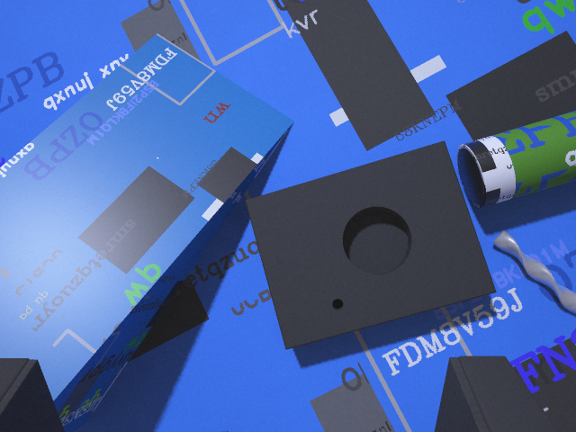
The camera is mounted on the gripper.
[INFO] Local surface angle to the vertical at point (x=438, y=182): 90 deg
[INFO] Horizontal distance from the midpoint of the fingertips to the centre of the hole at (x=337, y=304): 2 cm
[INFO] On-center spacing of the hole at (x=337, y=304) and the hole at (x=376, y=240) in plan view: 3 cm
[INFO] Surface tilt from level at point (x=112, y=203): 21 deg
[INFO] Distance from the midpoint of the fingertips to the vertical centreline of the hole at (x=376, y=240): 5 cm
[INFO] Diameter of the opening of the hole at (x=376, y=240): 3 cm
